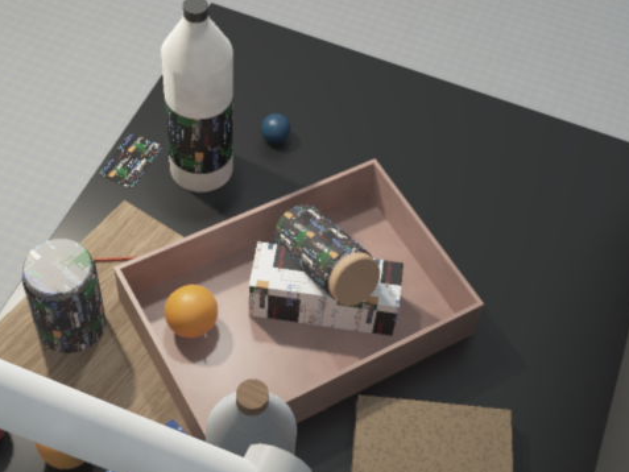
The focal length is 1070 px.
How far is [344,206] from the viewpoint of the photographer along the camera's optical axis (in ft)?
4.879

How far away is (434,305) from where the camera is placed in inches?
55.26

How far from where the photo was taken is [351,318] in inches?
53.14

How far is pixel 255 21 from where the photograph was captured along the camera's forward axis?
1690 millimetres

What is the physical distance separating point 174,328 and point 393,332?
0.917 ft

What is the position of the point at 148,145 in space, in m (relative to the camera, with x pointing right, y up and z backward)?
(-0.238, 0.130, -1.532)

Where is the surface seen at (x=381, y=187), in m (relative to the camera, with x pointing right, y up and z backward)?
(0.092, 0.066, -1.450)

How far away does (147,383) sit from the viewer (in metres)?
1.319

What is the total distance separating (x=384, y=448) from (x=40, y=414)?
57.7cm

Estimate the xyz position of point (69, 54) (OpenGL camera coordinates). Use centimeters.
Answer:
(-57.3, 42.4, -249.8)

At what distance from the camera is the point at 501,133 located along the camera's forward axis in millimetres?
1588

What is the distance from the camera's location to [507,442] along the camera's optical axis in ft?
4.165

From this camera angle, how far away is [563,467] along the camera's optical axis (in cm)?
128.9

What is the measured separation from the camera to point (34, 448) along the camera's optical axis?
4.151 ft
